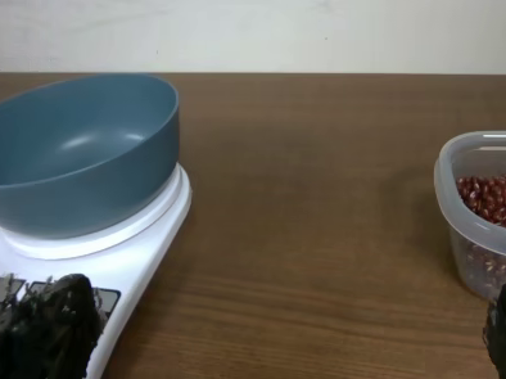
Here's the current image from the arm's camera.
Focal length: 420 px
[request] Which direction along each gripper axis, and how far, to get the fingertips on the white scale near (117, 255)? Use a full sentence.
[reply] Using the gripper's own axes, the move from the fingertips to the white scale near (117, 255) is 5.2 in to the left, 4.9 in down and 6.5 in forward.
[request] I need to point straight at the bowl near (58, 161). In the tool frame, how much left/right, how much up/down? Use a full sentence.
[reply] To line the gripper up with the bowl near (58, 161) in its own frame, it should move 8.4 in to the left and 3.6 in down.
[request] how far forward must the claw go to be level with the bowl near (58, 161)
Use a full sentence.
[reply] Along the gripper's pointing direction, the bowl near (58, 161) lies ahead of the fingertips by 10.0 in.
